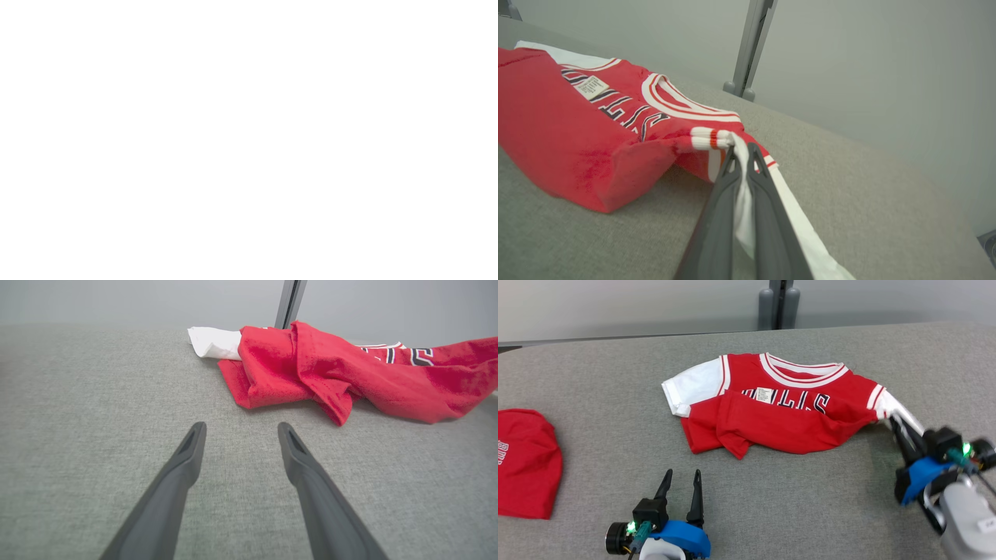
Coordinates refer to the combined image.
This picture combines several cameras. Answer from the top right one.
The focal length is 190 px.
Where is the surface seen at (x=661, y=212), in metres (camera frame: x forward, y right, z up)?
(0.150, -0.068, -0.059)

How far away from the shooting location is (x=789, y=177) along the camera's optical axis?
0.213 m

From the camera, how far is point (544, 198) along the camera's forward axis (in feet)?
0.441

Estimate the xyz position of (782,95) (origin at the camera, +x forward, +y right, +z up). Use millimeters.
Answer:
(598, 113, 135)

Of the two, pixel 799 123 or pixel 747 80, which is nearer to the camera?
pixel 799 123

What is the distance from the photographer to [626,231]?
0.134m

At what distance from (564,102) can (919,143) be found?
77.3cm

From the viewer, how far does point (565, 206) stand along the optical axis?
134 millimetres

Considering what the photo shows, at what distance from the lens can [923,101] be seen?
0.481m

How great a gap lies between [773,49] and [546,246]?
22.21 inches

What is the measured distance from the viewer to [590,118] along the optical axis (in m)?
0.170

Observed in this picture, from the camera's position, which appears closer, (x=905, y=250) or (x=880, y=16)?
(x=905, y=250)

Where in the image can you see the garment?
(575, 128)

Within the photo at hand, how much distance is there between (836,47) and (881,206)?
414mm

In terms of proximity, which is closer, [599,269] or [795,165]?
[599,269]

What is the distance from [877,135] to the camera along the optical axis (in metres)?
0.570

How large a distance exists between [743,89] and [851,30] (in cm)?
33.3

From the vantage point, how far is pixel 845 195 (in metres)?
0.218
